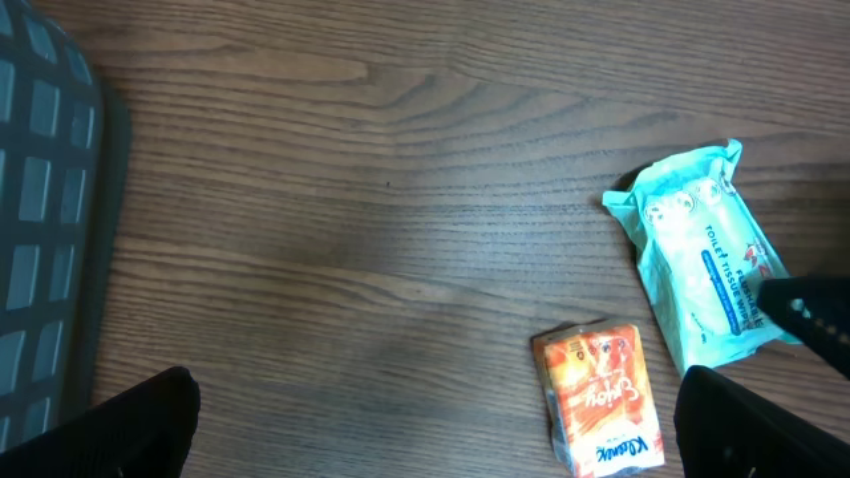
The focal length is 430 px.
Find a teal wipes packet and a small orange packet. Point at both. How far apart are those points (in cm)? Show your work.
Teal wipes packet: at (707, 254), depth ≈ 22.6 cm
Small orange packet: at (589, 356), depth ≈ 22.3 cm
Gap across the image ≈ 8.3 cm
Depth gap = 22.6 - 22.3 = 0.3 cm
Total distance = √(gap across the image² + depth gap²) = √(8.3² + 0.3²) = 8.3 cm
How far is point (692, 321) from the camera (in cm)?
22.6
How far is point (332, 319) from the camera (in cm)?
25.1
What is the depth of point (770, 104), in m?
0.26
